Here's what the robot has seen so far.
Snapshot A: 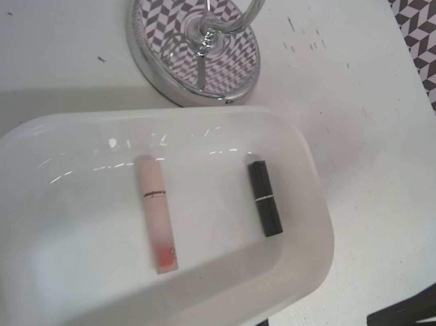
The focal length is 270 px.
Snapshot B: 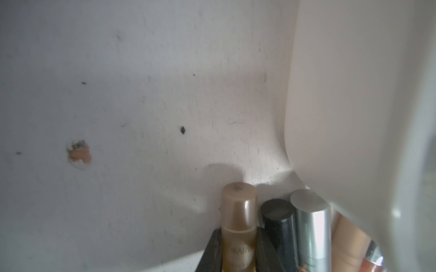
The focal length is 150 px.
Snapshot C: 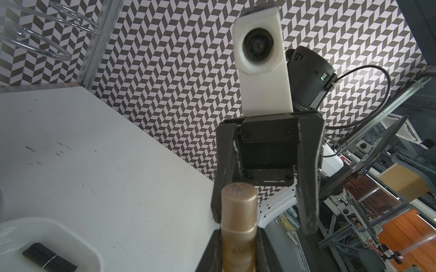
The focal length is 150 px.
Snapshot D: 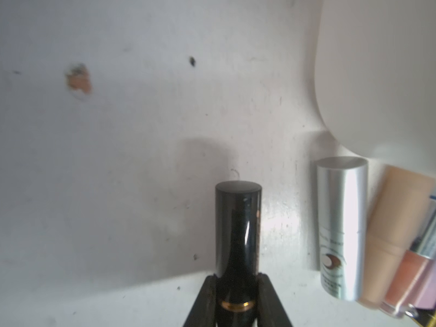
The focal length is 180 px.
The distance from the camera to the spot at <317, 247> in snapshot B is 9 cm.
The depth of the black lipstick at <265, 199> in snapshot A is 29 cm.
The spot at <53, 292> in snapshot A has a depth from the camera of 21 cm.
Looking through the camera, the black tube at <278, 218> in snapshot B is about 9 cm away.
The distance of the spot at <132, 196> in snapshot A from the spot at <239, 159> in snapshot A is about 12 cm.
